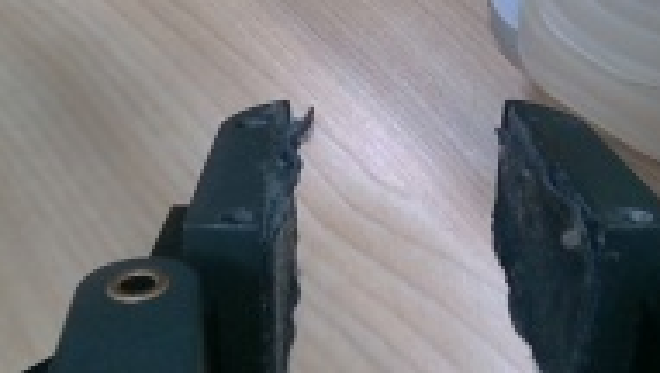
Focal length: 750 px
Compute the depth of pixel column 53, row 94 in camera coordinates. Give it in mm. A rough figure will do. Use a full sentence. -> From the look of it, pixel column 53, row 94 is 249 mm from the camera.
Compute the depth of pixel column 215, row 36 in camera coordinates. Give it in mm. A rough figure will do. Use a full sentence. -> From the look of it, pixel column 215, row 36 is 247 mm from the camera.
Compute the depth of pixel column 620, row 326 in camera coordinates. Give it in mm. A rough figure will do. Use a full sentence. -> From the look of it, pixel column 620, row 326 is 79 mm from the camera.
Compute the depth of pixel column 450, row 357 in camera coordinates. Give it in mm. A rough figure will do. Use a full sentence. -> From the look of it, pixel column 450, row 357 is 181 mm from the camera.
